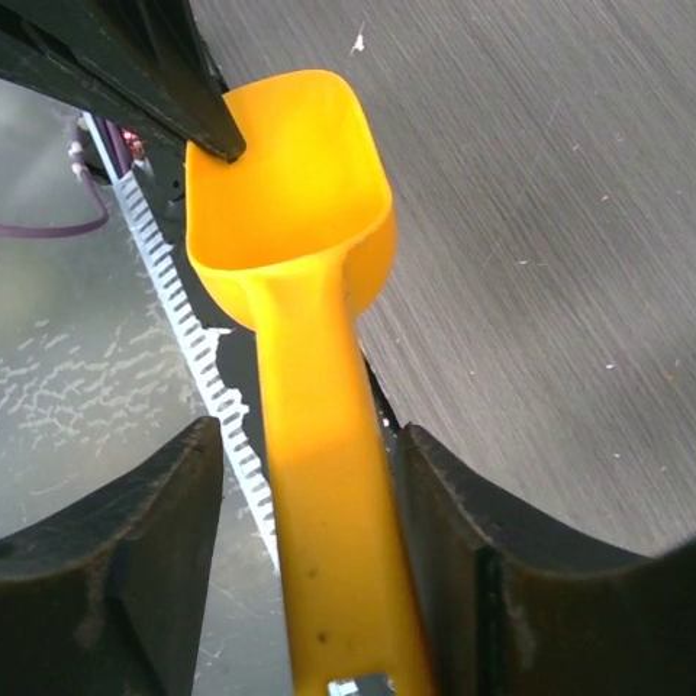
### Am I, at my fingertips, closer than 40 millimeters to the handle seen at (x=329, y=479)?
Yes

